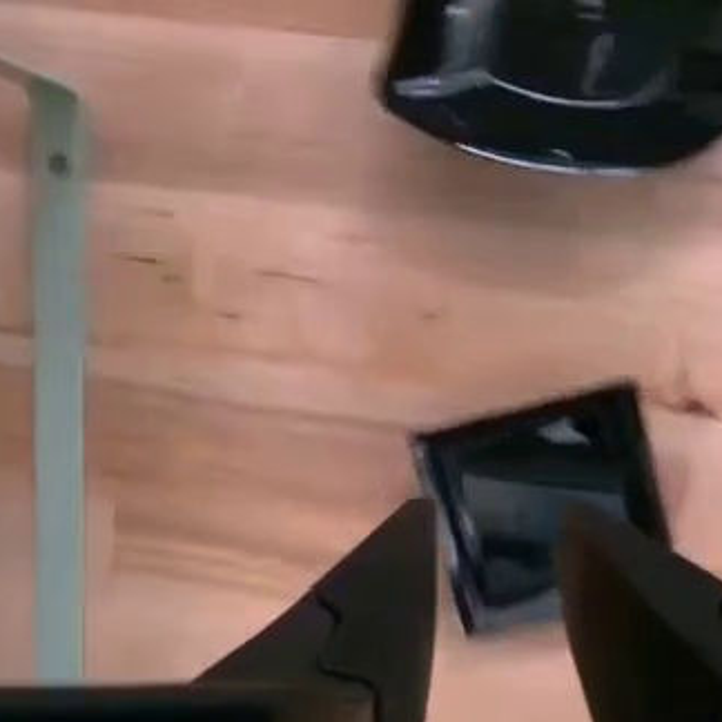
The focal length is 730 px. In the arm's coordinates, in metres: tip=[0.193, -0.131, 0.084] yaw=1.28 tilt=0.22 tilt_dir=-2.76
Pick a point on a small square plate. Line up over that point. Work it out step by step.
Small square plate: pixel (547, 502)
Where the gripper would land: (522, 406)
Gap right in the image ~ 0.008 m
Gap up in the image ~ -0.028 m
Image right, in the arm's axes = (cos(yaw), sin(yaw)) = (cos(1.28), sin(1.28)) = (0.287, 0.958)
Image up, in the arm's axes = (-sin(yaw), cos(yaw)) = (-0.958, 0.287)
Move = gap right * image right + gap up * image up = 0.008 * (0.287, 0.958) + (-0.028) * (-0.958, 0.287) = (0.029, 0.000) m
New position = tip + move = (0.193, -0.131) + (0.029, 0.000) = (0.222, -0.131) m
Length of the move = sqrt(0.029**2 + 0.000**2) = 0.029 m
Lined up to begin with (within 0.02 m)? 0.029 >= 0.02, so no
